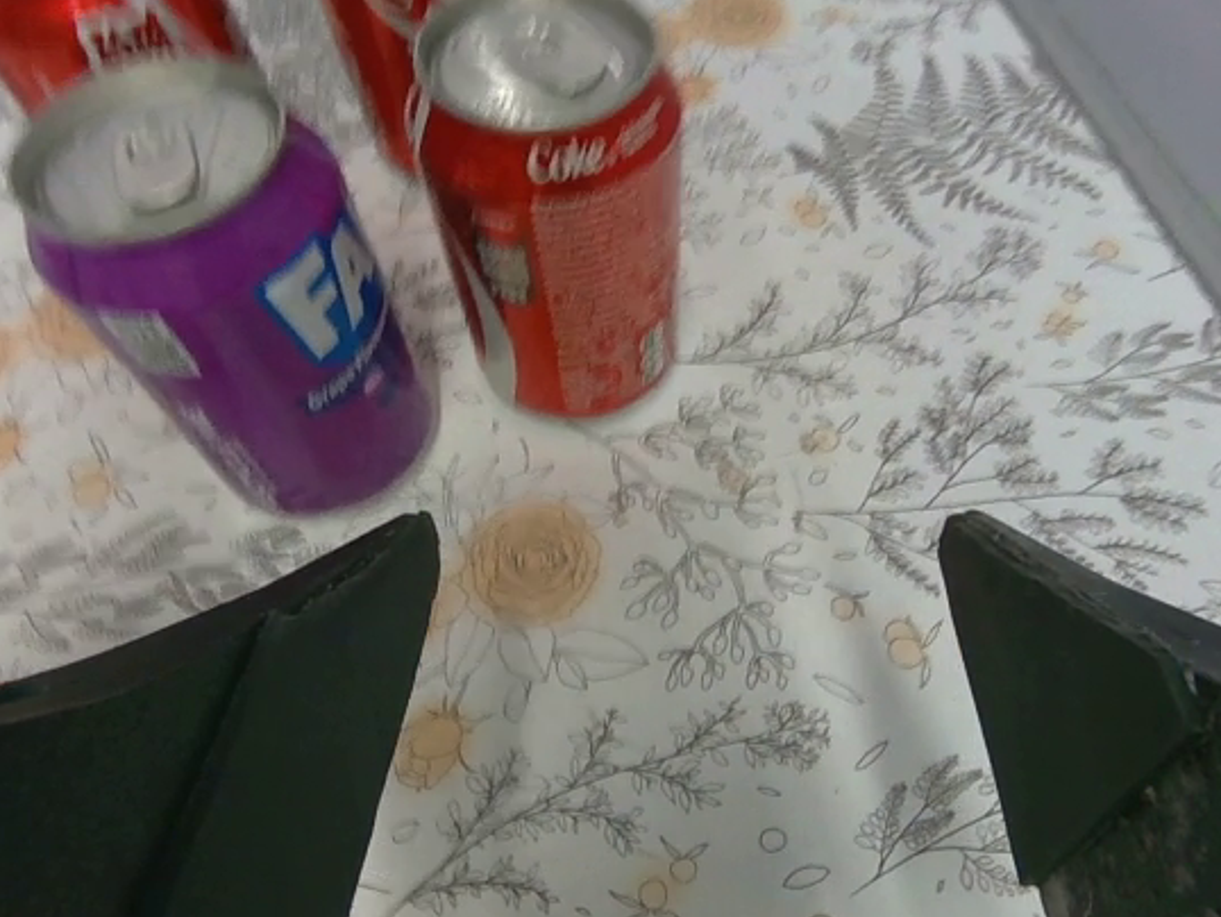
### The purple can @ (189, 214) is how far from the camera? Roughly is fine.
17 cm

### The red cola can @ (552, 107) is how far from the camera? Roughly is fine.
19 cm

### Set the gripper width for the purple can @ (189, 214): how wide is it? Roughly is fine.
6 cm

